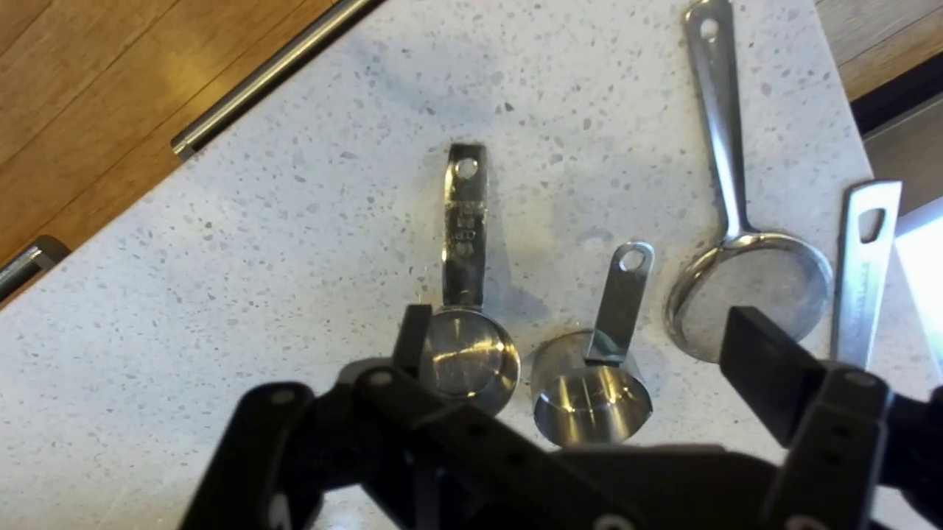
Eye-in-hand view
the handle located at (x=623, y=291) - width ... 18 millimeters.
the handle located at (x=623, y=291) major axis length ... 63 millimeters.
